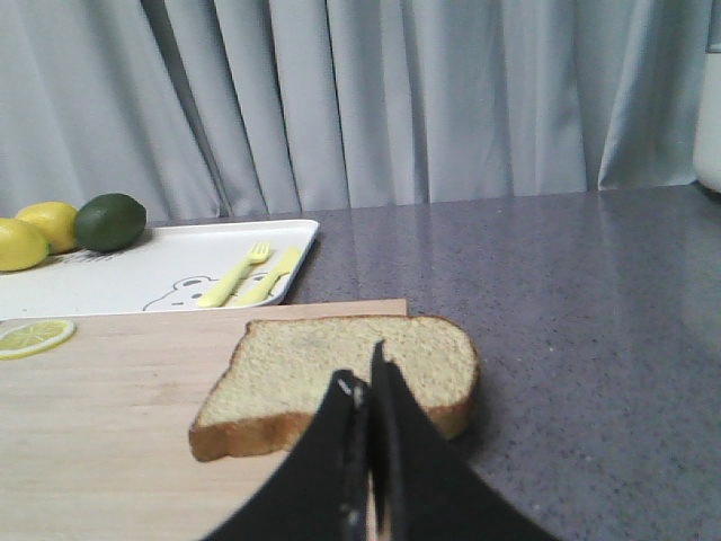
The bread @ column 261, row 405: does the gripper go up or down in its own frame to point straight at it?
It's down in the gripper's frame.

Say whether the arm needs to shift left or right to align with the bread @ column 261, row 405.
I'd say left.

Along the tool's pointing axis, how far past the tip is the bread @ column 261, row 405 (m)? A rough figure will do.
Around 0.13 m to go.

